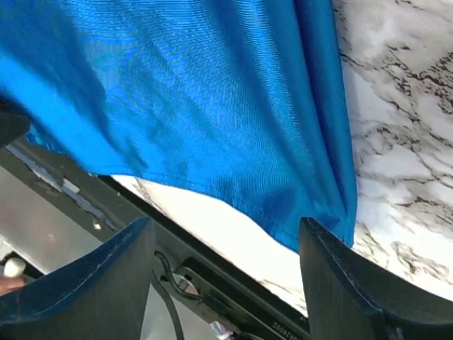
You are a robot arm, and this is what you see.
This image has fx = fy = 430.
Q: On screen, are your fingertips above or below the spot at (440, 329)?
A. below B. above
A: B.
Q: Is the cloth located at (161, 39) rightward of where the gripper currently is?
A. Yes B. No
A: B.
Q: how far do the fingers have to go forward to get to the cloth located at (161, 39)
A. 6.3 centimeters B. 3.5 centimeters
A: A.
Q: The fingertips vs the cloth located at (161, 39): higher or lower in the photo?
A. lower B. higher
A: A.
